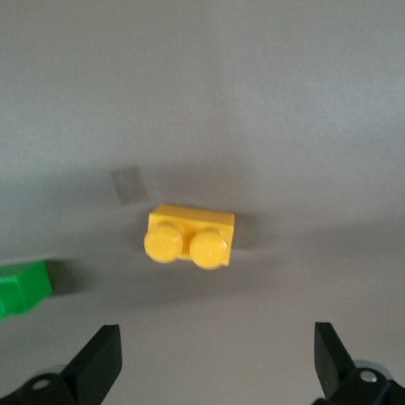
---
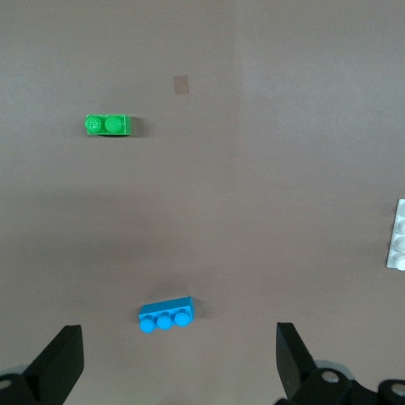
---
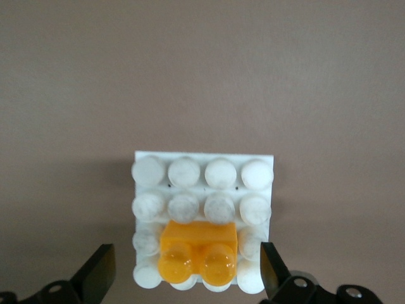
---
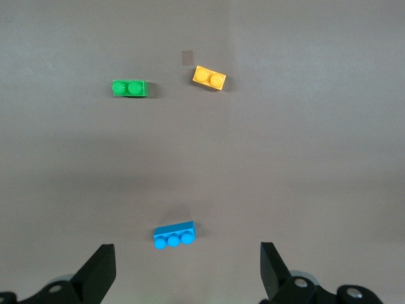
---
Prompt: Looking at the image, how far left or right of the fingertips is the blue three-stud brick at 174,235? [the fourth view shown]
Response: 6.0 centimetres to the left, roughly.

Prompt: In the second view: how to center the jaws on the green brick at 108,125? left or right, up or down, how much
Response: Move the gripper 13.5 centimetres to the left and 15.6 centimetres up.

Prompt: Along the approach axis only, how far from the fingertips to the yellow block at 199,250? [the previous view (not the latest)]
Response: Close to 1.8 centimetres.

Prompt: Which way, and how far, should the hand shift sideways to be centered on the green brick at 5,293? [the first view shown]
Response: Close to 15.8 centimetres to the left.

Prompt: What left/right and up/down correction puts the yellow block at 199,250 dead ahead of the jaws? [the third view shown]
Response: Slide 0.7 centimetres to the right and 1.1 centimetres down.

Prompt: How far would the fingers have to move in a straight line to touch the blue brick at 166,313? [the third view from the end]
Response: The fingertips are 43.9 centimetres from the blue brick at 166,313.

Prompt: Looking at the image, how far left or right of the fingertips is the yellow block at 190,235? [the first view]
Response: Maybe 2.6 centimetres to the left.

